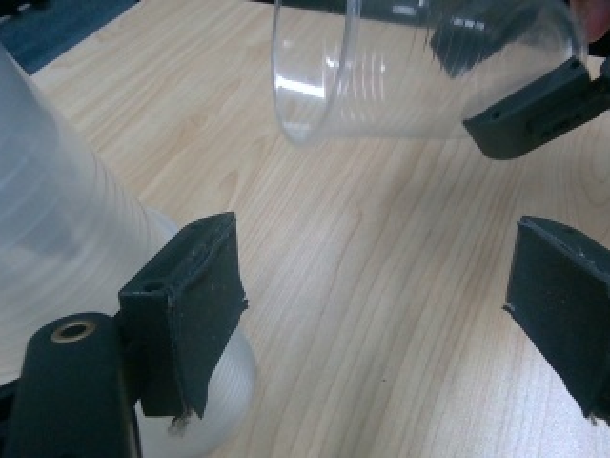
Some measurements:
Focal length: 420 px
Q1. Report the depth value at point (378,395).
A1. 18.8 centimeters

Q2. Give the depth of point (477,409) relative to the camera.
A2. 17.8 centimeters

Q3. Point to a light wooden bench.
A3. (382,237)

